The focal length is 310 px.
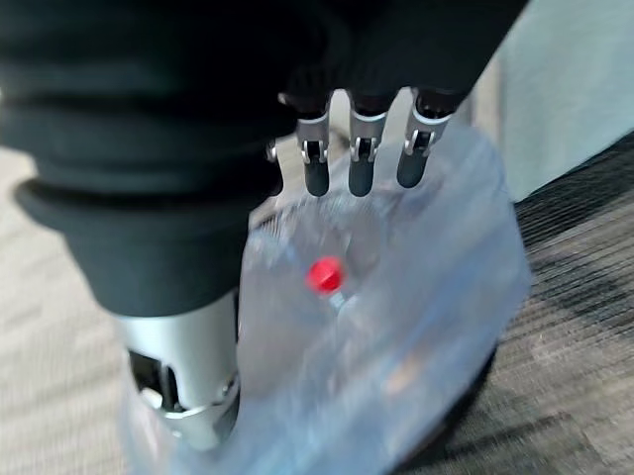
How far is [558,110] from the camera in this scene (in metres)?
0.269

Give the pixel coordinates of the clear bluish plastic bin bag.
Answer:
[416,328]

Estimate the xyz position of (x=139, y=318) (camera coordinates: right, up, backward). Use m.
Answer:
(-0.065, -0.026, -0.122)

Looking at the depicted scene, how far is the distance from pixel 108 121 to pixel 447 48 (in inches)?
3.61

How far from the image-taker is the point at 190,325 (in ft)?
0.420

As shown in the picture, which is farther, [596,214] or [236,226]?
[596,214]

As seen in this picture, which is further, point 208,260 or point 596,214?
point 596,214

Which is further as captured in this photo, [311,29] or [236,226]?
[236,226]

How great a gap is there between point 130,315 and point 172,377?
0.130 feet

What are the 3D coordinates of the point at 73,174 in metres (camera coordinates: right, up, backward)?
(-0.065, 0.022, -0.088)

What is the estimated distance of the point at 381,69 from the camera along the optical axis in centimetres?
9.1

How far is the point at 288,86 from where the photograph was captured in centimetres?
9.0

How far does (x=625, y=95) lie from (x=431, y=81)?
0.347 meters

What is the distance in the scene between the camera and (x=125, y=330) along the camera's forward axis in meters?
0.127

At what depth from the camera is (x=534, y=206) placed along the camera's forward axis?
427 millimetres

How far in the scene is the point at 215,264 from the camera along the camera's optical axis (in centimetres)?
11.7

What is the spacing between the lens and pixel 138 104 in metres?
0.077
